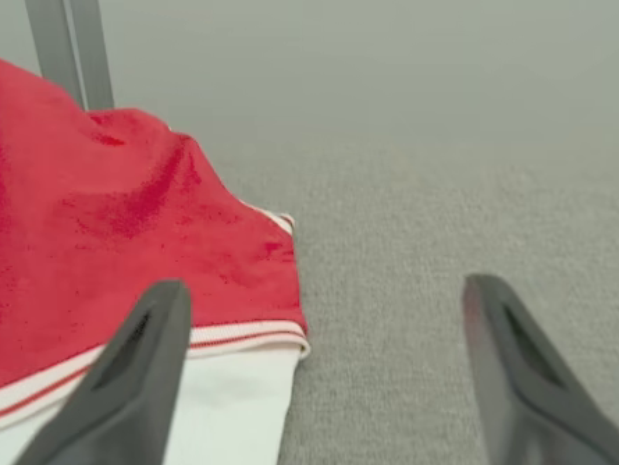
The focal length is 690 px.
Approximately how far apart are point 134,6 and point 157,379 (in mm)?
720

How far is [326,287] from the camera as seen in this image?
0.31 metres

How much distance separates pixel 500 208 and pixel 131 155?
7.92 inches

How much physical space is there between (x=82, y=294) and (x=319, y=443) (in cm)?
11.3

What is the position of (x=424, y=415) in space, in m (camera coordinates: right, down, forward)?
(0.042, 0.067, 0.248)

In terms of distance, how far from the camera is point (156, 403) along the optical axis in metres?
0.09

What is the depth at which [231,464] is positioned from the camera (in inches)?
8.71

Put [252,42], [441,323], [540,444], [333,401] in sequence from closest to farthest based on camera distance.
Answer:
[540,444]
[333,401]
[441,323]
[252,42]

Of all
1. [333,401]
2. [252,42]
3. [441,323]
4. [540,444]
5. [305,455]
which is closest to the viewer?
[540,444]

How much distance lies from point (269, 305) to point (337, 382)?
46 mm

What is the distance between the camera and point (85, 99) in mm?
791

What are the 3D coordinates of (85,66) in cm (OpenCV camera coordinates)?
(-25.3, -18.7, 77.0)

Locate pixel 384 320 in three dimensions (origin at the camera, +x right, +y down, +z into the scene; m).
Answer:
(0.032, 0.038, 0.292)

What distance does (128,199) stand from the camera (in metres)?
0.32

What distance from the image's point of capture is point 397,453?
234 mm

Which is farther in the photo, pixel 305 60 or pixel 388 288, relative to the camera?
pixel 305 60

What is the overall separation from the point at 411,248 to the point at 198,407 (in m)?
0.15

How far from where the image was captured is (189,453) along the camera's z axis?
223 millimetres

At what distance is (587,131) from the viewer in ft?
2.74

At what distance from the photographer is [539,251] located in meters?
0.34

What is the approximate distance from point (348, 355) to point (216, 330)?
0.05 meters

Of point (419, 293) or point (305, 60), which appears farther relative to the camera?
point (305, 60)

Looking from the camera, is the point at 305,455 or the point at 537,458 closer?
the point at 537,458
